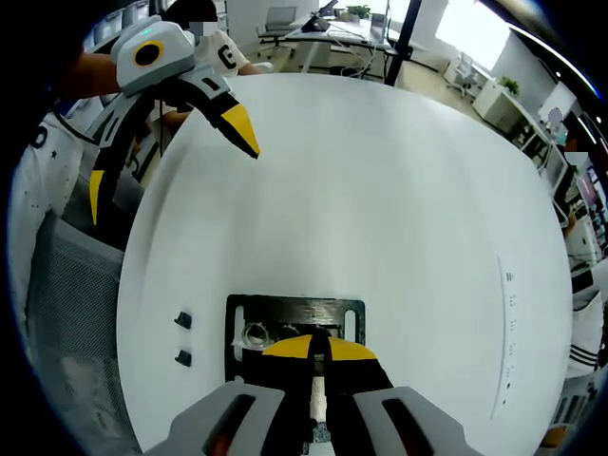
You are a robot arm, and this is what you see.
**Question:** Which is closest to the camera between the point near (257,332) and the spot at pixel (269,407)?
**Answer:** spot at pixel (269,407)

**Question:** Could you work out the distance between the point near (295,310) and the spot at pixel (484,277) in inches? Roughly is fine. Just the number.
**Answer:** 11

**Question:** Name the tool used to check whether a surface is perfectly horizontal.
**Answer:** A spirit level

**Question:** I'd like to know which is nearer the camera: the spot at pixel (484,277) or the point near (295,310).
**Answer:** point near (295,310)

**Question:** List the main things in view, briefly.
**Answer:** Robot grippers, white table, dark fixture, small dark pieces, white strip, chairs, desks, plants

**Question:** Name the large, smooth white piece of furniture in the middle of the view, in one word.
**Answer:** Table

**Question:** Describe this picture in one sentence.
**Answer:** A wide-angle view shows yellow-tipped robot grippers at a white table with a dark tray-like fixture and two small dark pieces on it, in an office-like room.

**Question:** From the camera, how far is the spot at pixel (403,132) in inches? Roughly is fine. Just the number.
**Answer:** 12

